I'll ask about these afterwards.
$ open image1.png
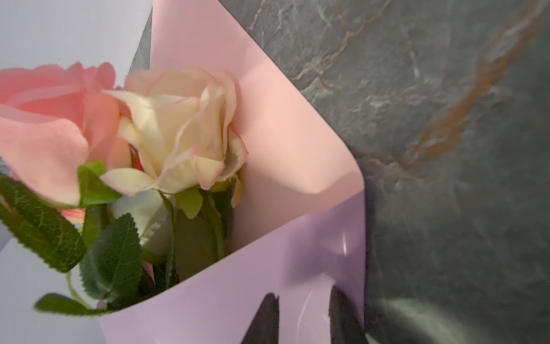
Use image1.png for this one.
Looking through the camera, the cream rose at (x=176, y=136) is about 11.1cm away.
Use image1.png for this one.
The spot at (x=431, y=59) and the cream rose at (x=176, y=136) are 9.4cm apart.
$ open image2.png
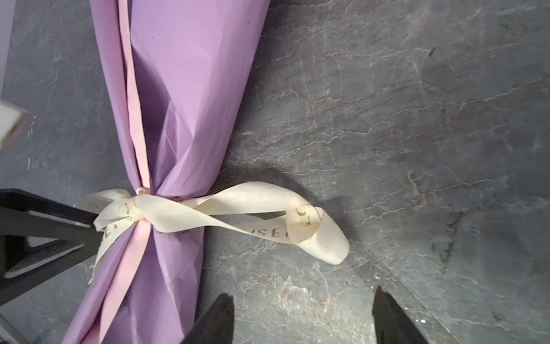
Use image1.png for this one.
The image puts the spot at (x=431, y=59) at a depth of 6.1cm.
